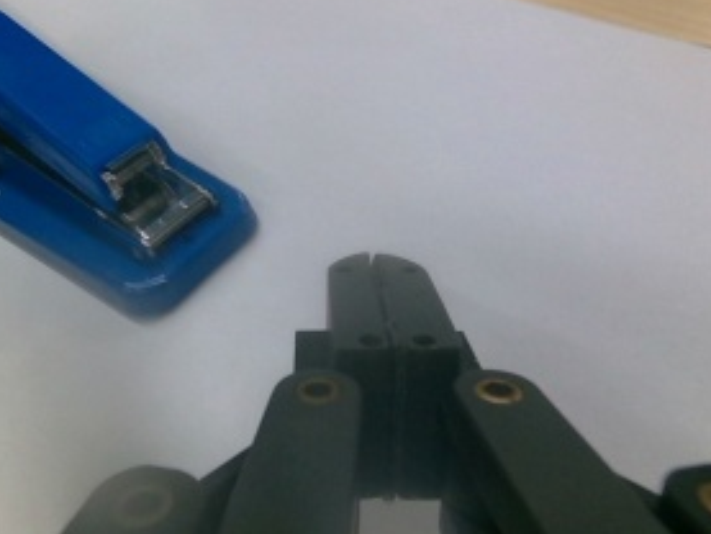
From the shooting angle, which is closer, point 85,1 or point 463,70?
point 463,70

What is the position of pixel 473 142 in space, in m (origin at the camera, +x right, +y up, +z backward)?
(0.041, 0.043, -0.196)

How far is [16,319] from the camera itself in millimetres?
153

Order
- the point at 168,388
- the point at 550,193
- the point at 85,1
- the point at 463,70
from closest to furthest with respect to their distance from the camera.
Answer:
1. the point at 168,388
2. the point at 550,193
3. the point at 463,70
4. the point at 85,1

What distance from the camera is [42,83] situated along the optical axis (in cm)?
14.8

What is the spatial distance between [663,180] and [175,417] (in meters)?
0.16

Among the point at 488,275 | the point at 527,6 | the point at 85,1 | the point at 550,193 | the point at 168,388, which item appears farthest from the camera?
the point at 85,1

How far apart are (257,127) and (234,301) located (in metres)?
0.08

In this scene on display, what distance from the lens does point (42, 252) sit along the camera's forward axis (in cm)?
16.3

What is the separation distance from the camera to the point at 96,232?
0.512ft

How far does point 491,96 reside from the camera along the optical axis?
0.21 metres

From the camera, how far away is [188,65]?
23.6cm

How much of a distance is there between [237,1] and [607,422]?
0.25 m

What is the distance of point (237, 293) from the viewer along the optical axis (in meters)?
0.16

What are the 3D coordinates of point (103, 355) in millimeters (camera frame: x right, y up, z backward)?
(-67, -24, -144)

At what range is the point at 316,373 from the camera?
0.07 m

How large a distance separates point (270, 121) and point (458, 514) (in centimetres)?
16.9

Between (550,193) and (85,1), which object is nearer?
(550,193)

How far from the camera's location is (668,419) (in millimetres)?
130

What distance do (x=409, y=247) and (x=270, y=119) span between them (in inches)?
3.22

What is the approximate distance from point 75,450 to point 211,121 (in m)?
0.13

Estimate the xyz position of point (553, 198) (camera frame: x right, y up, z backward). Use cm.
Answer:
(6.1, 2.1, -17.7)

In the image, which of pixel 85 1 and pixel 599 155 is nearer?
pixel 599 155
